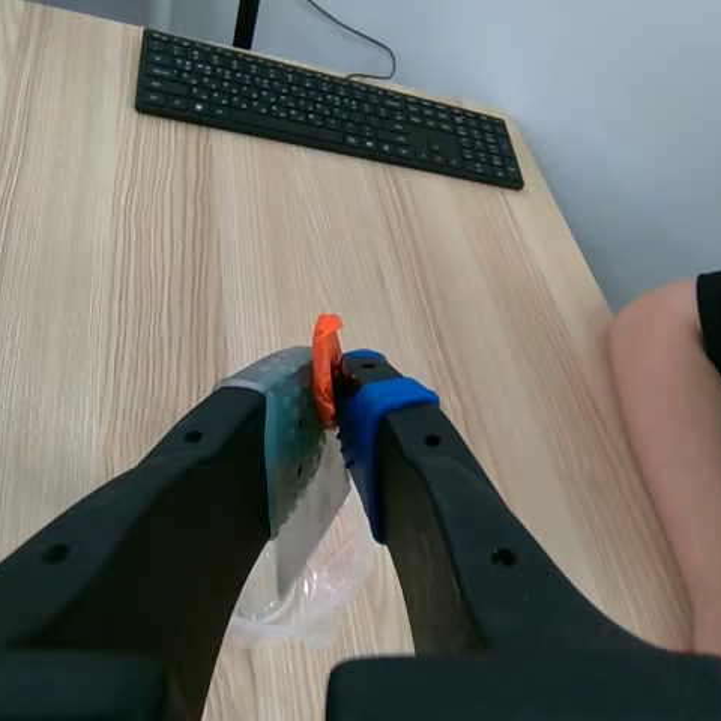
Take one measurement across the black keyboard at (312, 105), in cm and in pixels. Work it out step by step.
Physical size ≈ 40.8 cm
Edge pixels: (138, 69), (513, 147)
Apparent size = sqrt((513 - 138)^2 + (147 - 69)^2) = 383 px
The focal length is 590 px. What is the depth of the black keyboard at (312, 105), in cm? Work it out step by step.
Distance from the camera = focal length * physical size / apparent size = 590 * 40.8 / 383 = 62.9 cm
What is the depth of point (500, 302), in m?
0.551
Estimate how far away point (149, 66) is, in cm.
54.3
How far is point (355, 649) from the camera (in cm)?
33.6
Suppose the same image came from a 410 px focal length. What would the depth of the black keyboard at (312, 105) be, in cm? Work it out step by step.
Distance from the camera = focal length * physical size / apparent size = 410 * 40.8 / 383 = 43.7 cm
